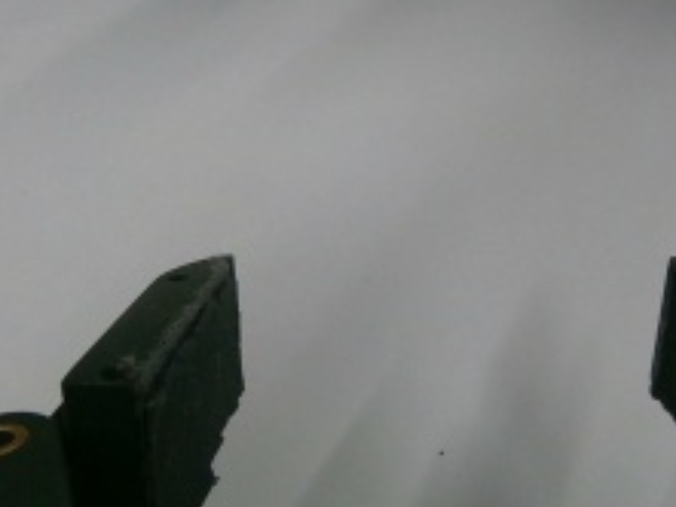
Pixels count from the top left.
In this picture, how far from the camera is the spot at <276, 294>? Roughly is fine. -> 16 cm
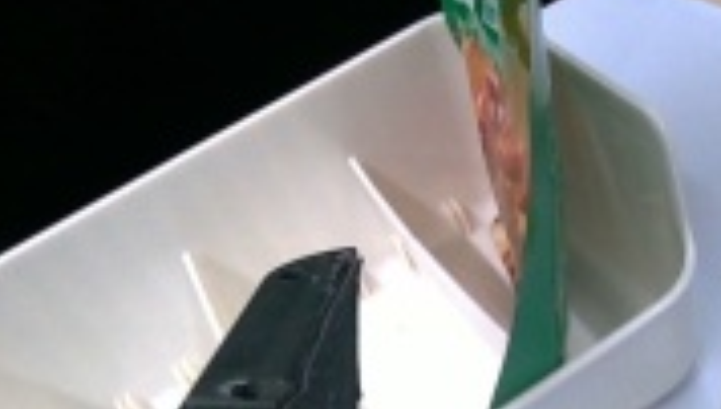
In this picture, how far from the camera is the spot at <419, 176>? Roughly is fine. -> 36 cm
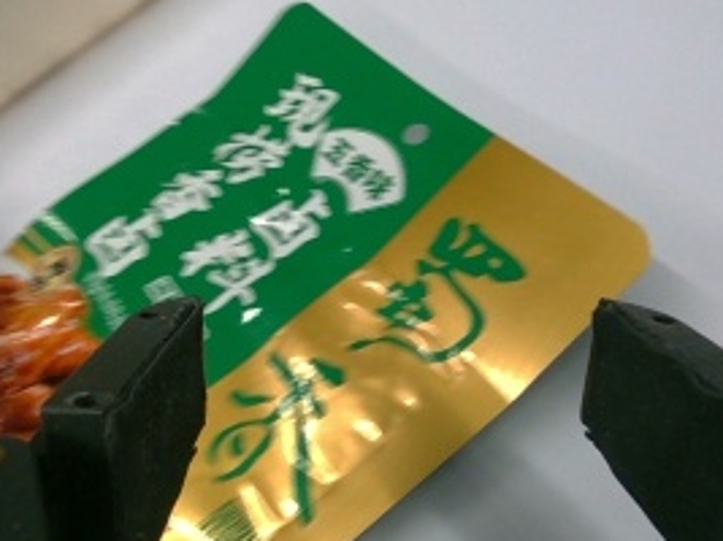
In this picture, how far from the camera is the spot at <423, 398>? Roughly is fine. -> 16 cm
